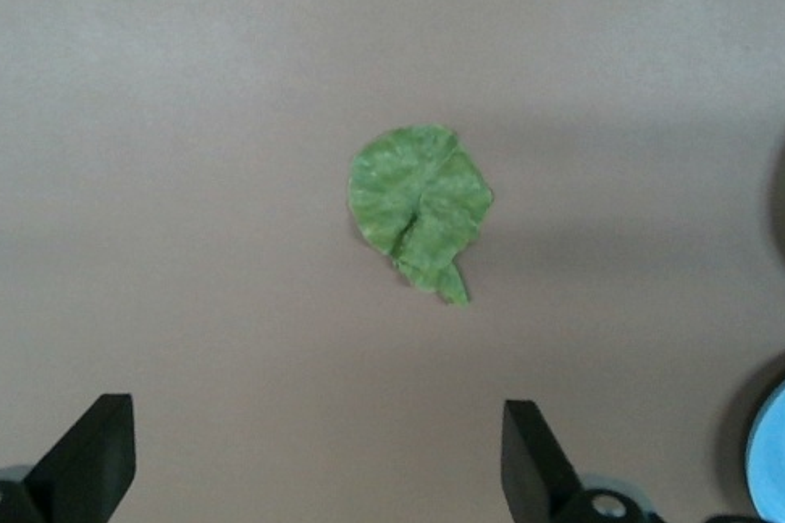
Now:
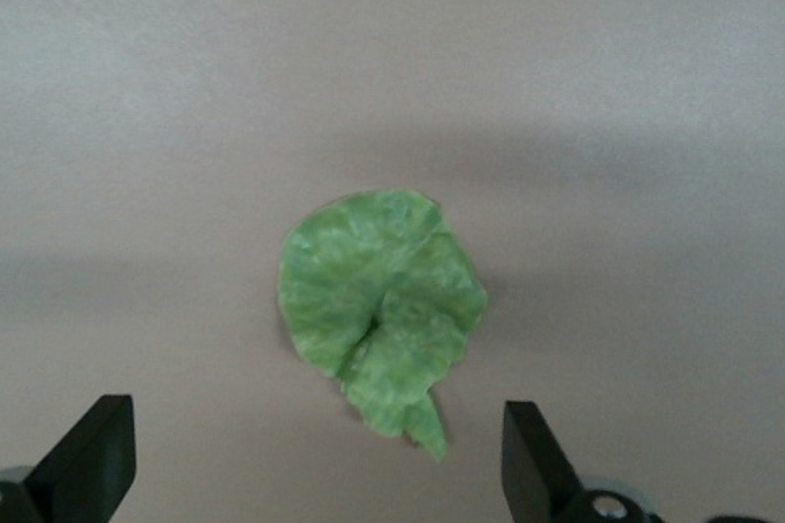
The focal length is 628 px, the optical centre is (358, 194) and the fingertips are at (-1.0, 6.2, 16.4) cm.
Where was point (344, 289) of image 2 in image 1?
[393, 193]
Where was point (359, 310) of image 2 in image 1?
[404, 207]
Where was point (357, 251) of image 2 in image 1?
[401, 166]
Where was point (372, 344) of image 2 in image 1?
[413, 230]
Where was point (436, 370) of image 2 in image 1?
[458, 245]
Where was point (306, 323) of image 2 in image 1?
[368, 217]
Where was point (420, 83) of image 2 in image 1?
[439, 50]
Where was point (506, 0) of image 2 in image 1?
out of view
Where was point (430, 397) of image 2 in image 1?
[454, 265]
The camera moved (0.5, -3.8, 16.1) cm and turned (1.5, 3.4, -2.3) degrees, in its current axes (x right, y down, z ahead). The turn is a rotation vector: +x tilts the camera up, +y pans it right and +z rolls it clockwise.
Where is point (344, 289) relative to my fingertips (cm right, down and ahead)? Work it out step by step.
Match in image 1: (393, 193)
Lens distortion: small
Without the rotation = (393, 193) rotated by (-1.5, -3.4, 2.3) degrees = (355, 210)
Disparity in y = 210 - 289 = -79 px
Pixels from centre = 210 - 194 = 16 px
Depth = (focal length · move down - pixels from centre · move ahead) / disparity = (628 · (-3.8) - 16 · 16.1) / (-79) = (-2386.4 - 257.6) / (-79) = -2644 / (-79) = 33.5 cm
Right of the camera = (x - centre x) · depth / focal length = (344 - 358) · 33.5 / 628 = -0.7 cm
Down from the camera = (y - centre y) · depth / focal length = (289 - 194) · 33.5 / 628 = 5.1 cm
From the fingertips = (right, down, depth) - fingertips = (-0.7, 5.1, 33.5) - (-1.0, 6.2, 16.4) = (0.3, -1.1, 17.1) cm
Between the fingers? no
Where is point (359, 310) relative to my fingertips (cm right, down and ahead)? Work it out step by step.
Match in image 1: (404, 207)
Lens distortion: small
Without the rotation = (404, 207) rotated by (-1.5, -3.4, 2.3) degrees = (366, 224)
Disparity in y = 224 - 310 = -86 px
Pixels from centre = 224 - 194 = 30 px
Depth = (focal length · move down - pixels from centre · move ahead) / disparity = (628 · (-3.8) - 30 · 16.1) / (-86) = (-2386.4 - 483) / (-86) = -2869.4 / (-86) = 33.4 cm
Right of the camera = (x - centre x) · depth / focal length = (359 - 358) · 33.4 / 628 = 0.1 cm
Down from the camera = (y - centre y) · depth / focal length = (310 - 194) · 33.4 / 628 = 6.2 cm
From the fingertips = (right, down, depth) - fingertips = (0.1, 6.2, 33.4) - (-1.0, 6.2, 16.4) = (1.1, 0.0, 17.0) cm
Between the fingers? no
